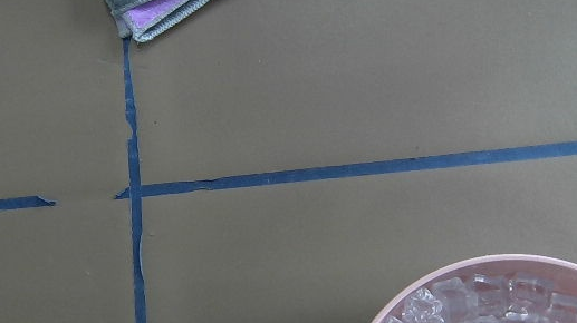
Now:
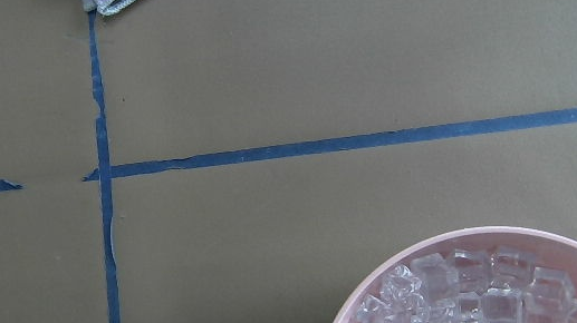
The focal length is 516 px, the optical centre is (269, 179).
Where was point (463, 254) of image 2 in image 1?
[482, 279]
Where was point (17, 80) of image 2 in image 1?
[53, 102]
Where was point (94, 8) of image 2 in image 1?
[129, 35]
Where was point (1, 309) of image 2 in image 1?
[32, 320]
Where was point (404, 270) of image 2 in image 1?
[425, 293]
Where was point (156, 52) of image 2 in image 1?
[187, 78]
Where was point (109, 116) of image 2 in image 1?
[141, 137]
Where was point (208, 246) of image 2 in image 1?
[233, 265]
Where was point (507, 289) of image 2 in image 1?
[524, 313]
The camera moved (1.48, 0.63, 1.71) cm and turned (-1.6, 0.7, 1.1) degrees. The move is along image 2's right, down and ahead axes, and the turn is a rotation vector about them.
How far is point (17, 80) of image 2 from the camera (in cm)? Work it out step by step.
Match in image 1: (53, 102)
Lens distortion: small
Corrected for the turn = (53, 102) rotated by (1.6, -0.7, -1.1) degrees = (43, 91)
Parallax in x = 43 - 17 = 26 px
Pixels from centre = 43 - 269 = -226 px
Depth = (focal length * move right - pixels from centre * move ahead) / parallax = (516 * 1.48 - (-226) * 1.71) / 26 = (763.68 - (-386.46)) / 26 = 1150.14 / 26 = 44.2 cm
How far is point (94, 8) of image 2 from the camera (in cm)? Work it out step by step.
Match in image 1: (129, 35)
Lens distortion: small
Corrected for the turn = (129, 35) rotated by (1.6, -0.7, -1.1) degrees = (118, 22)
Parallax in x = 118 - 94 = 24 px
Pixels from centre = 118 - 269 = -151 px
Depth = (focal length * move right - pixels from centre * move ahead) / parallax = (516 * 1.48 - (-151) * 1.71) / 24 = (763.68 - (-258.21)) / 24 = 1021.89 / 24 = 42.6 cm
